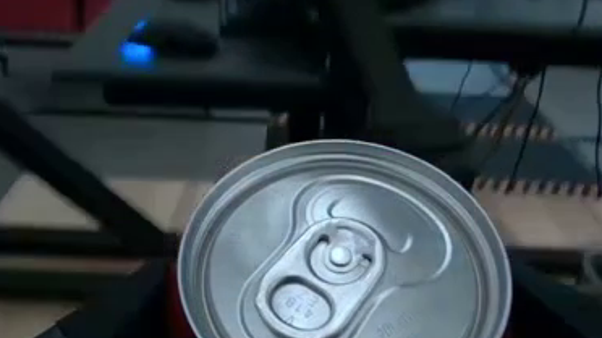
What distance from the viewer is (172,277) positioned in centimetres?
9.2

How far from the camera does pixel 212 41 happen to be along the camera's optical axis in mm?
739

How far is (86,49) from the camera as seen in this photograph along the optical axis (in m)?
0.725

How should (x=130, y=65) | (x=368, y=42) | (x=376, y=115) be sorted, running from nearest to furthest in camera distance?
(x=376, y=115) → (x=368, y=42) → (x=130, y=65)

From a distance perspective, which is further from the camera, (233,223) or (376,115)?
(376,115)

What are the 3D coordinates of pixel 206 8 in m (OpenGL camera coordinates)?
(-0.168, 0.282, -0.932)

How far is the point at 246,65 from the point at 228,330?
0.649 m

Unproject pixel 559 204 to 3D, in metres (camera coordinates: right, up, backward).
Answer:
(0.278, -0.039, -0.580)

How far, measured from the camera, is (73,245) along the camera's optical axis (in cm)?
43.9

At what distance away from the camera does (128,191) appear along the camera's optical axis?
550 mm

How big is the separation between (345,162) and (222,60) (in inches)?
25.47

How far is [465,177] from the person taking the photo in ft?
1.093

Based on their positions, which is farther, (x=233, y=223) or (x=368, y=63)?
(x=368, y=63)

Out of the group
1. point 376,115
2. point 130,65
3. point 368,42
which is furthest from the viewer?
point 130,65

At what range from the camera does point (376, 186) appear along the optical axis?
9.4 cm

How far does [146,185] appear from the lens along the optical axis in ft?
1.841

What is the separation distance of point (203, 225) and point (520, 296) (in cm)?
5.4

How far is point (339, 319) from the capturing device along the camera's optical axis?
0.258 feet

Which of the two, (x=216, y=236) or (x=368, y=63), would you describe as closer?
(x=216, y=236)

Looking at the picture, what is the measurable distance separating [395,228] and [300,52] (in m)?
0.692

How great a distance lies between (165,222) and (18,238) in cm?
13.2

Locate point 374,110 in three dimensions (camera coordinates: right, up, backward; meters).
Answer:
(0.043, 0.034, -0.318)
